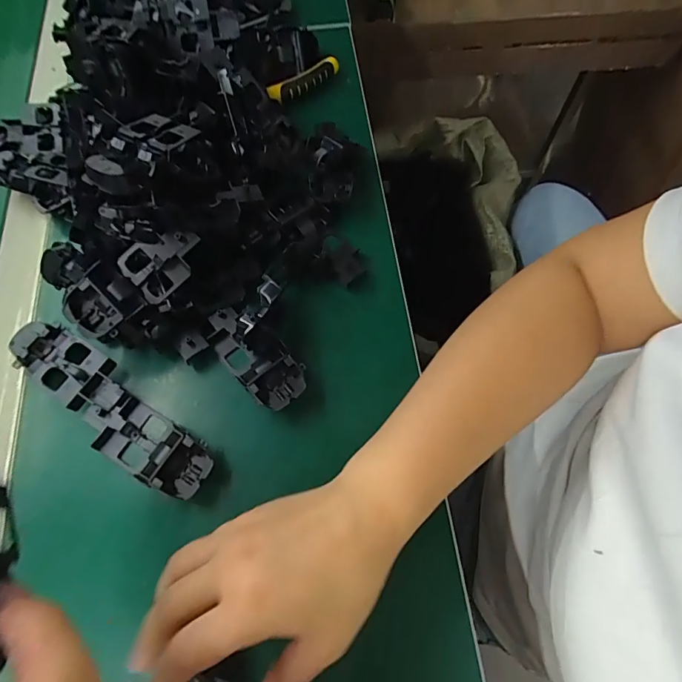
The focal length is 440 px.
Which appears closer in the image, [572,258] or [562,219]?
[572,258]

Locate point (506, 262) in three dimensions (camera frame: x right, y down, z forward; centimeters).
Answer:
(23.8, -11.2, 63.5)

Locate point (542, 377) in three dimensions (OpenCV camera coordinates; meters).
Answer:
(0.127, 0.023, 0.278)

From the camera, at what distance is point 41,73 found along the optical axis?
1.501 ft

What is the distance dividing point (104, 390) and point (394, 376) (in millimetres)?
210

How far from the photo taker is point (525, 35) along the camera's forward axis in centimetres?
70.0

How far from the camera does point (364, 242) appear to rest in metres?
0.370

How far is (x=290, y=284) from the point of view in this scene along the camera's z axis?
14.06 inches

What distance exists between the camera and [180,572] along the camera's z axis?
23.4cm

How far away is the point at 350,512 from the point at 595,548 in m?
0.136

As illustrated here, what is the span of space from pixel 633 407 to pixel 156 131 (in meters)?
0.353

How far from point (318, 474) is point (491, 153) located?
0.615m

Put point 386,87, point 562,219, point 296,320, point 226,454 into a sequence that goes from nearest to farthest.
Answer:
point 226,454 < point 296,320 < point 562,219 < point 386,87

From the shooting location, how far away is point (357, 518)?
23.1 centimetres

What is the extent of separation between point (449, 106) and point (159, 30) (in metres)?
0.933

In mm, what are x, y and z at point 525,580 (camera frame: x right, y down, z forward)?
(153, 199, 366)

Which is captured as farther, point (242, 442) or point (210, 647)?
point (242, 442)

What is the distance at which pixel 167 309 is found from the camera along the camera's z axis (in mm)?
319

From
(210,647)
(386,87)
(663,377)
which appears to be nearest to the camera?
(210,647)

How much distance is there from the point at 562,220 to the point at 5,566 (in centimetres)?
75.6

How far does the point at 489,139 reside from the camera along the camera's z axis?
700 millimetres

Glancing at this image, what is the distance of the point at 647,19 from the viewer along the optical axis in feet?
2.258

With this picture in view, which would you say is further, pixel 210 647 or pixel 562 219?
pixel 562 219
